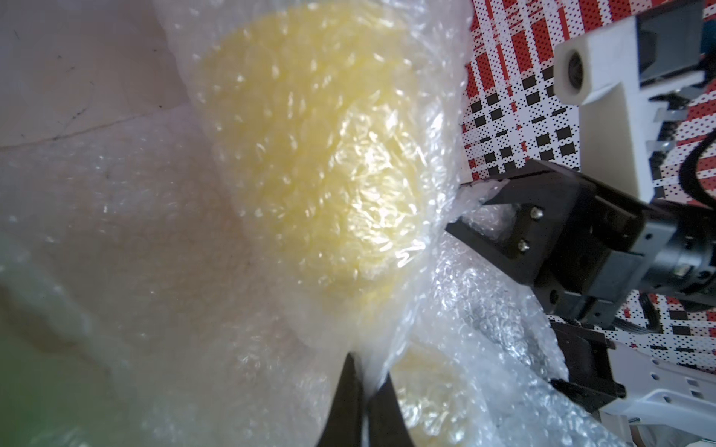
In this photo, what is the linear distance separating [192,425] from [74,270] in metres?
0.084

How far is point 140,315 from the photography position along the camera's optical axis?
0.117 metres

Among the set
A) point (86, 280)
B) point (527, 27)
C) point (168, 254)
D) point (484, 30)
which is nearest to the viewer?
point (86, 280)

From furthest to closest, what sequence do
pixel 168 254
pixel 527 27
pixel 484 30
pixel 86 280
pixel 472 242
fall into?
pixel 484 30 → pixel 527 27 → pixel 472 242 → pixel 168 254 → pixel 86 280

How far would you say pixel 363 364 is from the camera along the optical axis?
0.083 metres

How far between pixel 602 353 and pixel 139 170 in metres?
0.451

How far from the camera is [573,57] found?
134 millimetres

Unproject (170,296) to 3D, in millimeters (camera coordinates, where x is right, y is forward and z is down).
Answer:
(-92, 127, 34)

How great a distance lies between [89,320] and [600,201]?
0.825 ft

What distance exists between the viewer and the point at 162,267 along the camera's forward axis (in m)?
0.126

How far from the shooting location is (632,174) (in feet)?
0.426

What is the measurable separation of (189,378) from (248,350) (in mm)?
29

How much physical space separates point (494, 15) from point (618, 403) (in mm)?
623

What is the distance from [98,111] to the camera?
11.6 centimetres

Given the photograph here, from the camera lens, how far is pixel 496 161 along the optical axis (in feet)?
1.888

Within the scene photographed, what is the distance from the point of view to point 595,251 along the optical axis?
134 millimetres

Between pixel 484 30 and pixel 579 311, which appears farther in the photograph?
pixel 484 30

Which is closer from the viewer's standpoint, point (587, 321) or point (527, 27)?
point (587, 321)

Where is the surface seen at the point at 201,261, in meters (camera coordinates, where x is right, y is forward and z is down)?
(-0.083, 0.136, 0.019)

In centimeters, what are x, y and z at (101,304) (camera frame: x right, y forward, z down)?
(-10.8, 10.9, 3.2)

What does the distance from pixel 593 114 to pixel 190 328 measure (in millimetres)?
246

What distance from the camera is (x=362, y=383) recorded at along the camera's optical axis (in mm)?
76

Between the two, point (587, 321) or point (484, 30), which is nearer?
point (587, 321)
